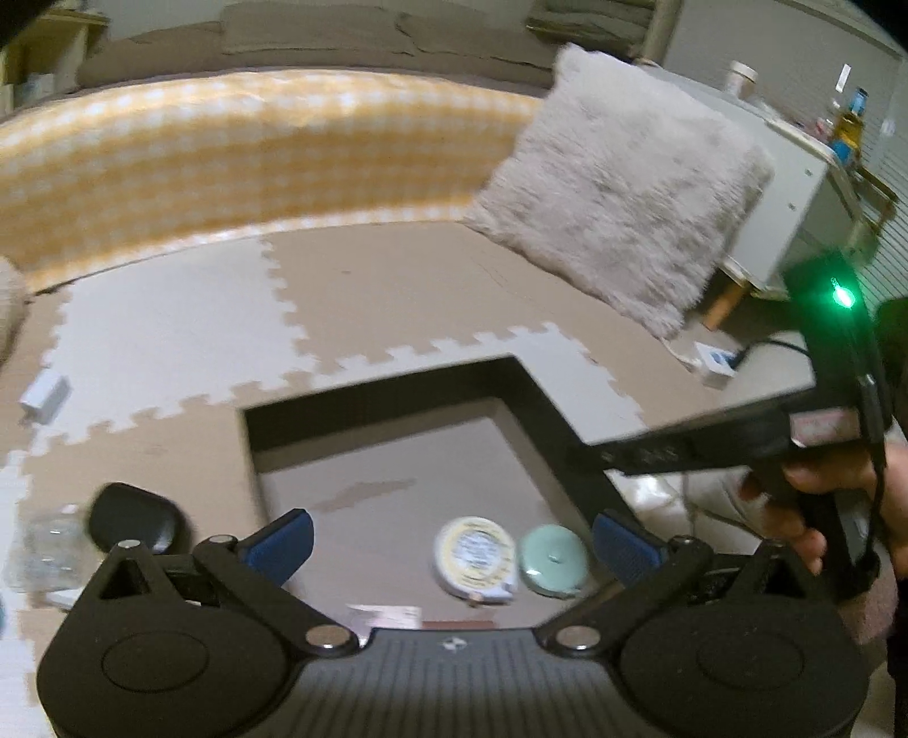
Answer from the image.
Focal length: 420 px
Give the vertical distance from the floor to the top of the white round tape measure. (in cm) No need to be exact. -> 2
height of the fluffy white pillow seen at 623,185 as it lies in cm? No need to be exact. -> 32
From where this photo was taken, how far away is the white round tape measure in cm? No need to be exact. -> 25
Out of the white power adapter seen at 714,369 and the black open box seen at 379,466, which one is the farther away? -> white power adapter
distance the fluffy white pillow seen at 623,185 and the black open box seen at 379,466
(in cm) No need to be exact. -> 46
